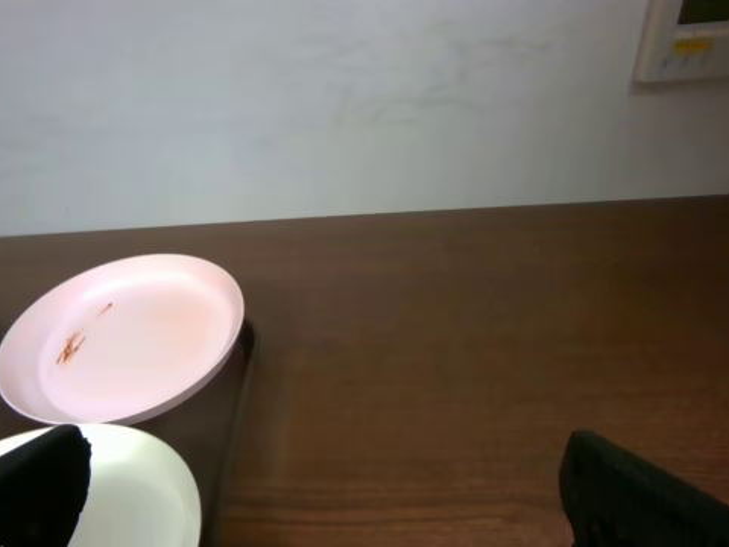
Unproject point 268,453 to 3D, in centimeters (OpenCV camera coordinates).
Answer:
(-6.0, 11.2, 30.3)

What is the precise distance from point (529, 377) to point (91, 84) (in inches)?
21.18

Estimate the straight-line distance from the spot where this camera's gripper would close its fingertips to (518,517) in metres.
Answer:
0.216

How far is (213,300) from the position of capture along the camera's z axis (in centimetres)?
42.1

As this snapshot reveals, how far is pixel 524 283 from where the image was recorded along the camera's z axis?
0.475 meters

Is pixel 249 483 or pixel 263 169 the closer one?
pixel 249 483

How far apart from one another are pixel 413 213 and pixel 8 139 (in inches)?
19.59

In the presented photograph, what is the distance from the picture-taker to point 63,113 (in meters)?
0.539

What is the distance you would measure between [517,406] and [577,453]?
10.20 inches

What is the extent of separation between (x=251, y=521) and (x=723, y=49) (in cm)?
64.5

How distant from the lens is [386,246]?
0.546 meters

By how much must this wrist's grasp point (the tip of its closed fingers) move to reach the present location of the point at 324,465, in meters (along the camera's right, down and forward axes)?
(-0.016, 0.081, 0.201)

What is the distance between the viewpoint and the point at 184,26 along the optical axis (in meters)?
0.508

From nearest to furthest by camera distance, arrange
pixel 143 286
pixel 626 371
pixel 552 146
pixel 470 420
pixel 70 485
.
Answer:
pixel 70 485
pixel 470 420
pixel 626 371
pixel 143 286
pixel 552 146

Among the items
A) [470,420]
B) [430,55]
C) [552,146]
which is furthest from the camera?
[552,146]

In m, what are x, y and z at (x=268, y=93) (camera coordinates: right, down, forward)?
(-0.109, -0.204, 0.548)

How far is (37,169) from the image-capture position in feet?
1.860

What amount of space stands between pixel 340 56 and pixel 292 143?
4.35 inches

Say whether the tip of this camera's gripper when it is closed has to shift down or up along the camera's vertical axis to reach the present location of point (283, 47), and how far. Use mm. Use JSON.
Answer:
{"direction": "up", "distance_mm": 280}

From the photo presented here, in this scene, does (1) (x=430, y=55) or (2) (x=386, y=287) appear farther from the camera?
(1) (x=430, y=55)

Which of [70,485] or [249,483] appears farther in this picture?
[249,483]

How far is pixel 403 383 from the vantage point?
14.09 inches

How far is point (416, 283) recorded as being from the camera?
479mm

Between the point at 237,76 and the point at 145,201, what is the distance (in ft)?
0.644

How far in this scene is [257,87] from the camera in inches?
21.43

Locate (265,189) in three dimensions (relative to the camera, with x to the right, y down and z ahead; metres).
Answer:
(-0.124, -0.105, 0.604)

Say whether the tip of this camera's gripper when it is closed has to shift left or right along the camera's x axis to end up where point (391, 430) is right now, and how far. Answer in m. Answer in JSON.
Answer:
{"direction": "right", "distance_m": 0.025}
